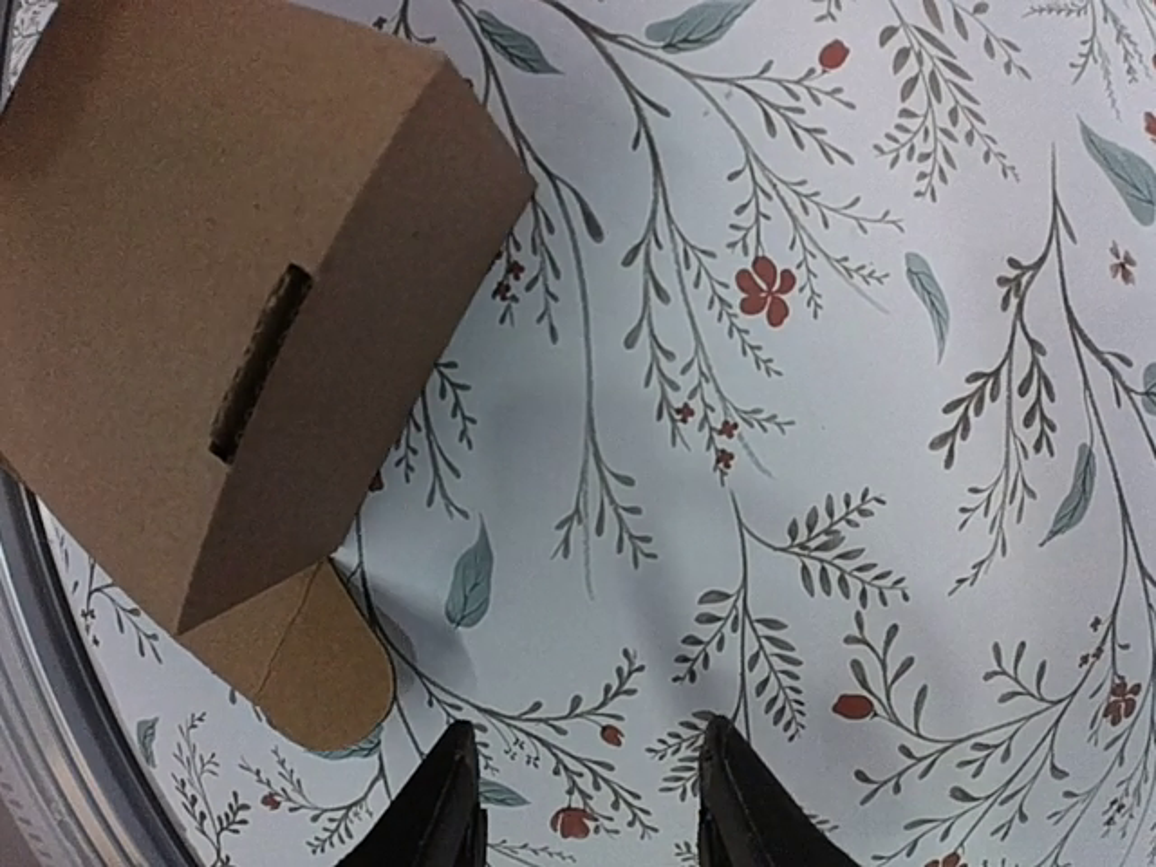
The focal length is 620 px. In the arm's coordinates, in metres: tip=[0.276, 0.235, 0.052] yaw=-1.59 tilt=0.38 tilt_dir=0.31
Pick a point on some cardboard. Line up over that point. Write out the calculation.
Cardboard: pixel (262, 197)
Going straight down, the gripper lands at: (611, 642)
Offset right in the image ≈ -0.042 m
Offset up in the image ≈ 0.087 m
Image right, in the arm's axes = (cos(yaw), sin(yaw)) = (cos(-1.59), sin(-1.59)) = (-0.019, -1.000)
Image up, in the arm's axes = (-sin(yaw), cos(yaw)) = (1.000, -0.019)
Move = offset right × image right + offset up × image up = -0.042 × (-0.019, -1.000) + 0.087 × (1.000, -0.019) = (0.088, 0.040) m
Goal = tip + move = (0.276, 0.235) + (0.088, 0.040) = (0.364, 0.275) m
Distance to move = √(0.088² + 0.040²) = 0.097 m
Lined up before moving (within 0.02 m)? 0.097 ≥ 0.02, so no
